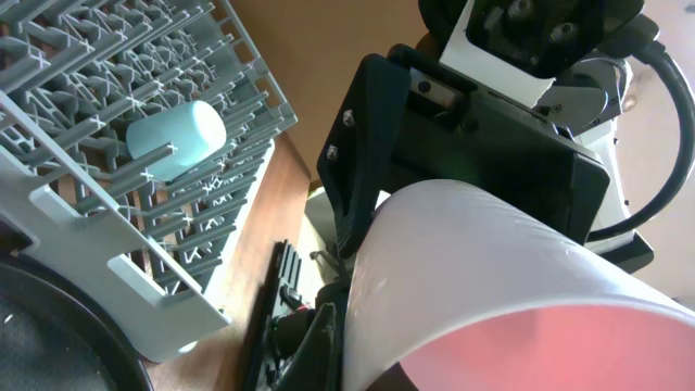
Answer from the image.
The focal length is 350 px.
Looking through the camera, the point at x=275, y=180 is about 76.1 centimeters away.
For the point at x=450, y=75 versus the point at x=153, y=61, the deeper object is the point at x=153, y=61.
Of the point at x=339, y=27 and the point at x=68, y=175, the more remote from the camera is the point at x=339, y=27.
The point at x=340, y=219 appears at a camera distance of 13.8 centimeters.
